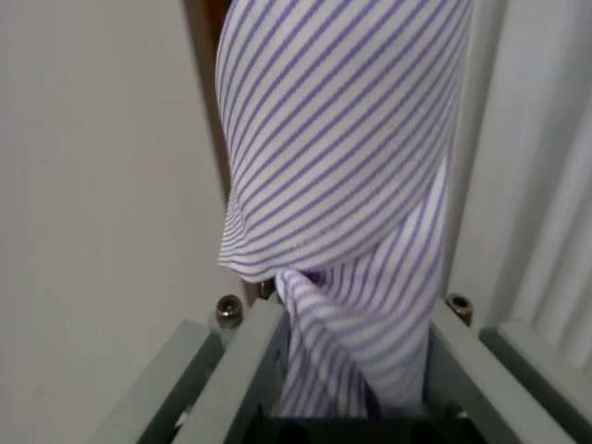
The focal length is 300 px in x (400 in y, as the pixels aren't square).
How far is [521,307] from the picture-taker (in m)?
0.405

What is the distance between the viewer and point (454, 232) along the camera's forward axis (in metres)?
0.481
